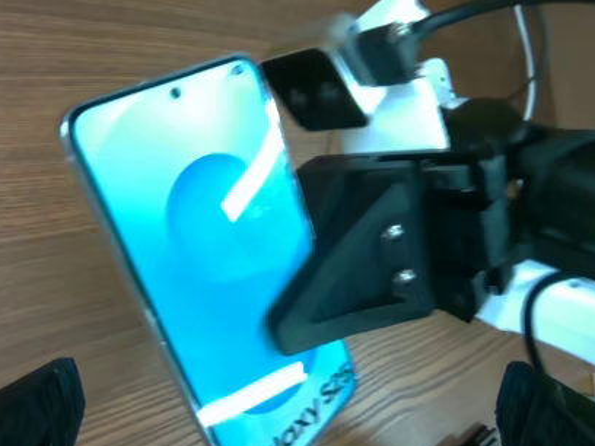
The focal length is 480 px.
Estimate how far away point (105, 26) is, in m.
0.357
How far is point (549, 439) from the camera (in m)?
0.078
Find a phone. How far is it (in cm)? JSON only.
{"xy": [175, 142], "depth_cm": 14.3}
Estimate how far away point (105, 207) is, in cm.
13.4
